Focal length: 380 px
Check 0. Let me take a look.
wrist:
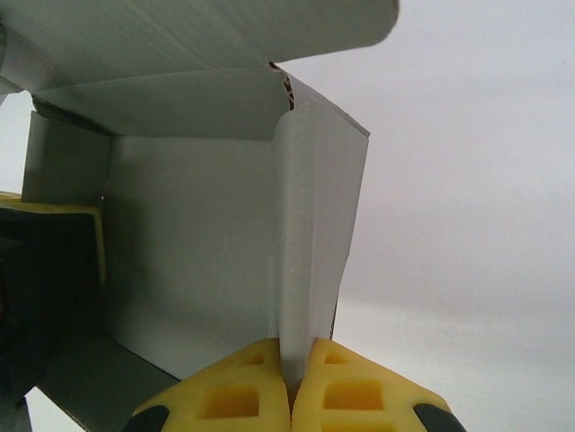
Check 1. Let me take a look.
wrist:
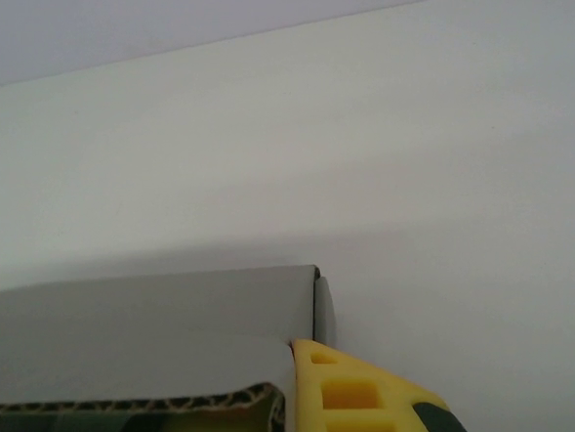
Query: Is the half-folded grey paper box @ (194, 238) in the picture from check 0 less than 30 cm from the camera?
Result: yes
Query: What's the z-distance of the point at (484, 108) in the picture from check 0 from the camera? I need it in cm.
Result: 29.3 cm
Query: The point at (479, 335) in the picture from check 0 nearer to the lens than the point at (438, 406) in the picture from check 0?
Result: no
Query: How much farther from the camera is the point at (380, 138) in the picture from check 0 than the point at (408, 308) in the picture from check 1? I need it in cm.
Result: 11.5 cm
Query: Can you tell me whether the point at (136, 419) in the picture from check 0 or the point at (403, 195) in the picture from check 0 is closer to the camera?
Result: the point at (136, 419) in the picture from check 0
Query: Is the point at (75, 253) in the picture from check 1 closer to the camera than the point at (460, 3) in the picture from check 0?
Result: yes
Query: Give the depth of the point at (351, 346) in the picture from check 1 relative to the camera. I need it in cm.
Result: 18.8 cm
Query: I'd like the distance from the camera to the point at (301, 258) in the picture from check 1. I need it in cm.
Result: 22.5 cm
